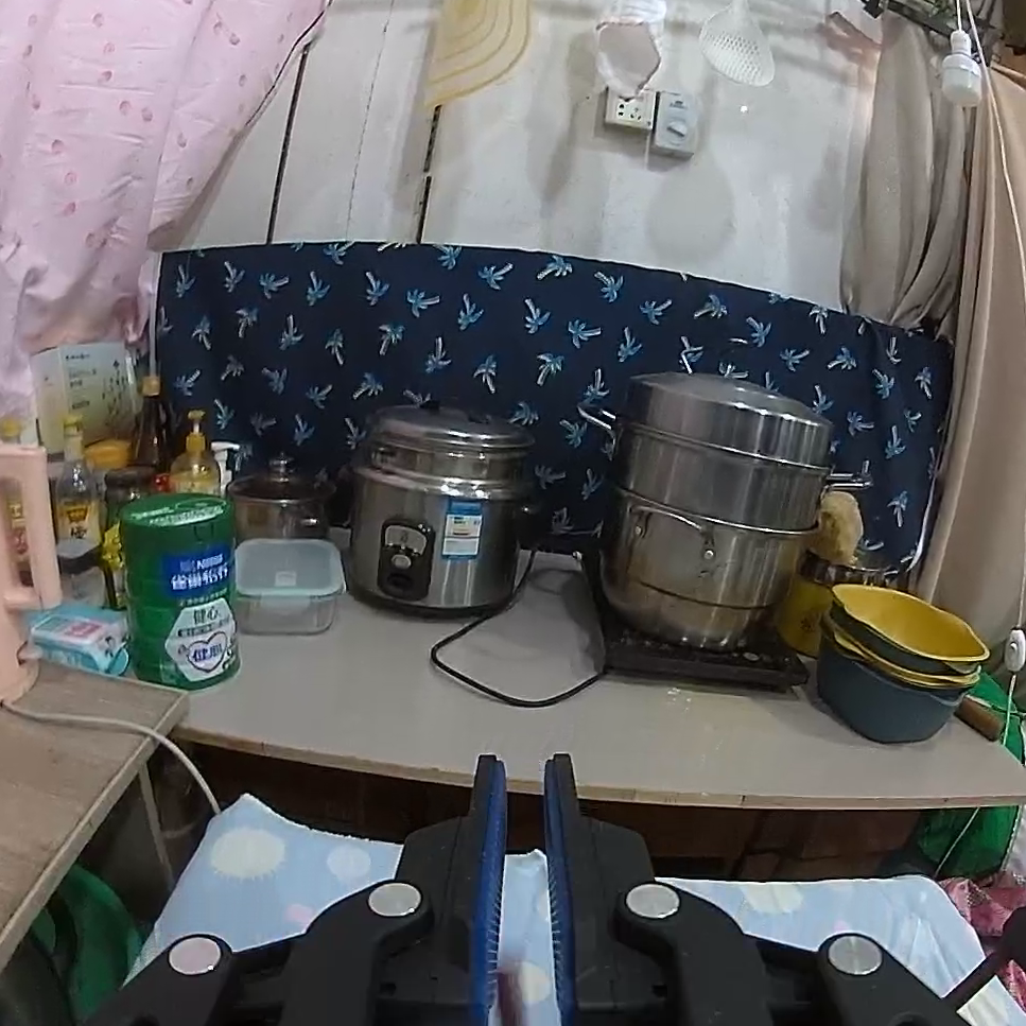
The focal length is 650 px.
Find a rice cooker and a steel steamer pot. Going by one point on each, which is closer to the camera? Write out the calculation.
Rice cooker: pixel (442, 509), depth ≈ 80.5 cm
Steel steamer pot: pixel (719, 486), depth ≈ 71.2 cm
Depths: 71.2 < 80.5
Closer to the camera: steel steamer pot
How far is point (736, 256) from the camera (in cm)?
104.0
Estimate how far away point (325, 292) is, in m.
0.959
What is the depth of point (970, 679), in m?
0.681
